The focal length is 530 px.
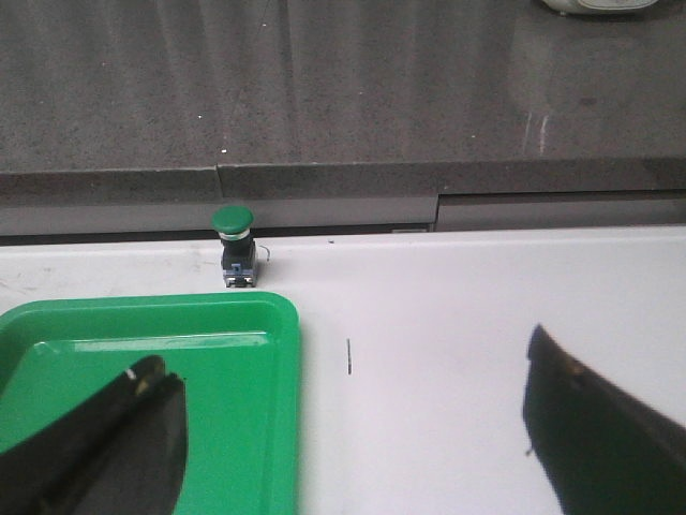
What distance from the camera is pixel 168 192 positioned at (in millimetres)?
532

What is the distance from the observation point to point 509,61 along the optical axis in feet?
2.338

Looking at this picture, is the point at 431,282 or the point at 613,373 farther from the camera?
the point at 431,282

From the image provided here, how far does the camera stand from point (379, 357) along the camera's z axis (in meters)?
0.452

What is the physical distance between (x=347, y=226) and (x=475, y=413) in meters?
0.253

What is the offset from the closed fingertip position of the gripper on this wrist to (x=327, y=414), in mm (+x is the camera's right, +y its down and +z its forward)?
(-12, 100, 294)

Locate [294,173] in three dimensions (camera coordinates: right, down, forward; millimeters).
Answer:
(-45, -71, 523)

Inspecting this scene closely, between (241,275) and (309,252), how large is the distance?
0.082 meters

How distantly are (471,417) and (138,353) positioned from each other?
0.281 meters

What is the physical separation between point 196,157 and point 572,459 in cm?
48.9

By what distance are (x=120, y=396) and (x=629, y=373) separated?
447mm

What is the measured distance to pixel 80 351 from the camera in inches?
18.11

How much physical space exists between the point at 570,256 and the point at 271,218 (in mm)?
316

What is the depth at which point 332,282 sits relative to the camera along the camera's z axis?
523 millimetres

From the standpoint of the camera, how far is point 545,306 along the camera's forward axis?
49.4 cm

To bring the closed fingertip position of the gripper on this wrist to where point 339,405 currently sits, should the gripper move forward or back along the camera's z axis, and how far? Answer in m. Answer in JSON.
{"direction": "forward", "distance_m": 0.300}

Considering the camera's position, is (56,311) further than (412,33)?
No

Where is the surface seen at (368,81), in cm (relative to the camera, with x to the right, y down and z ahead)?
(3.6, -20.8, 67.0)

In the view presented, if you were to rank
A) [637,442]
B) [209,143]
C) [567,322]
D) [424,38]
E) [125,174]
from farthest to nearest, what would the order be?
[424,38] > [209,143] > [125,174] > [567,322] > [637,442]

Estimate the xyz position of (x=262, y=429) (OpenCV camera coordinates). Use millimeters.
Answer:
(-59, 139, 400)

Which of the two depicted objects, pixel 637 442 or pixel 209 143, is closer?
pixel 637 442

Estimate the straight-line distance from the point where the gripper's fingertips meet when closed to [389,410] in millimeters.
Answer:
314

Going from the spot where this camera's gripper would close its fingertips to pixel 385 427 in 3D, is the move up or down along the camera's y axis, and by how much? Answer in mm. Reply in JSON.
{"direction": "down", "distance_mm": 106}

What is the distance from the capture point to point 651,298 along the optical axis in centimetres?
49.9

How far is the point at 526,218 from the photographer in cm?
58.4

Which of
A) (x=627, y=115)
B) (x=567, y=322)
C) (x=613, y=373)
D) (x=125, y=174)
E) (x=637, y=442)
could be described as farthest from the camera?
(x=627, y=115)

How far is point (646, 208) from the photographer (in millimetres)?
577
